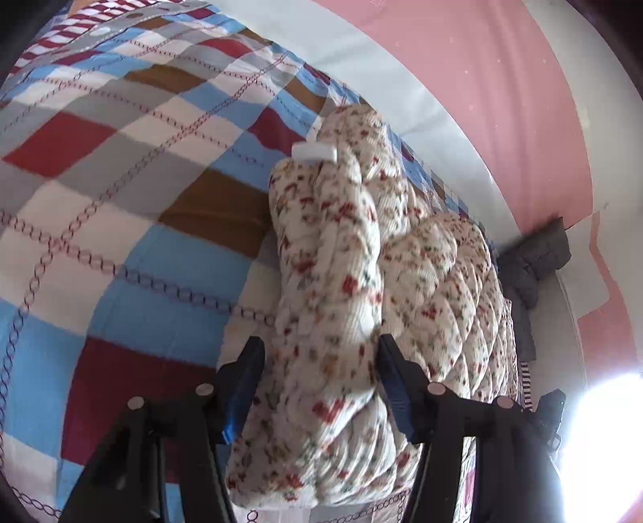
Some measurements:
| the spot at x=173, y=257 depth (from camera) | 0.129 metres |
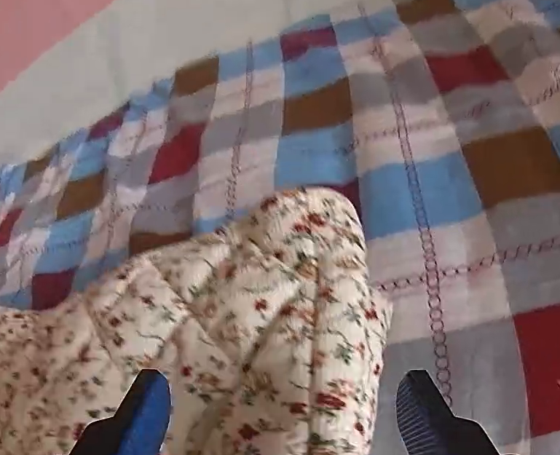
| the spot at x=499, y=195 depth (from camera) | 0.272 metres |
